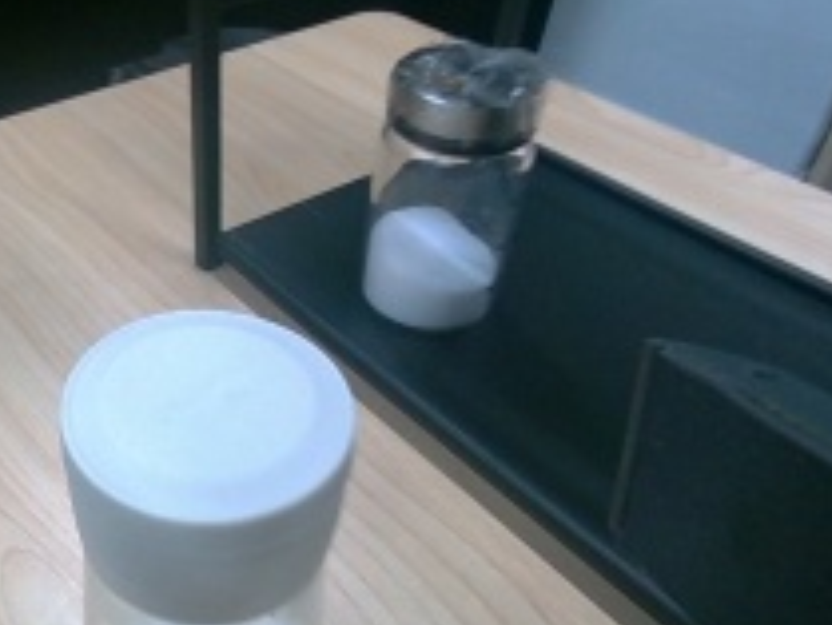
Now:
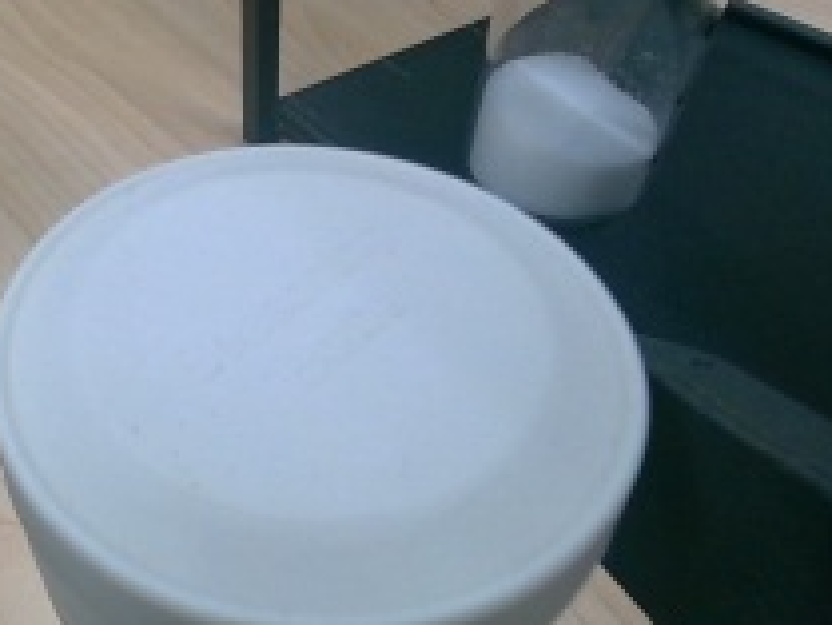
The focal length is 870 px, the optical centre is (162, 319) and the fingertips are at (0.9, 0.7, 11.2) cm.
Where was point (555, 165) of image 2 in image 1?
[420, 291]
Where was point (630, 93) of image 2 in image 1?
[478, 236]
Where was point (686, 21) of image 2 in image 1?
[508, 190]
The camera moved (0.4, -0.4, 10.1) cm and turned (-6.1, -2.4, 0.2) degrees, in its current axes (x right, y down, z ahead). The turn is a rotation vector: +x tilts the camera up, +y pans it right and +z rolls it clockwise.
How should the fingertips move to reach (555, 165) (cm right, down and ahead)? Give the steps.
Match in image 1: (420, 291)
Lens distortion: small
With the camera's turn undone = (420, 291) rotated by (6.1, 2.4, -0.2) degrees = (463, 196)
Parallax in x = 463 - 555 = -92 px
Pixels from centre = 463 - 162 = 301 px
Depth = (focal length * move right - pixels from centre * move ahead) / parallax = (870 * 0.4 - 301 * 10.1) / (-92) = (348 - 3040.1) / (-92) = -2692.1 / (-92) = 29.3 cm
Right of the camera = (x - centre x) * depth / focal length = (555 - 162) * 29.3 / 870 = 13.2 cm
Down from the camera = (y - centre y) * depth / focal length = (165 - 319) * 29.3 / 870 = -5.2 cm
From the fingertips = (right, down, depth) - fingertips = (13.2, -5.2, 29.3) - (0.9, 0.7, 11.2) = (12.3, -5.9, 18.1) cm
Would closing now pinch that exact spot? no
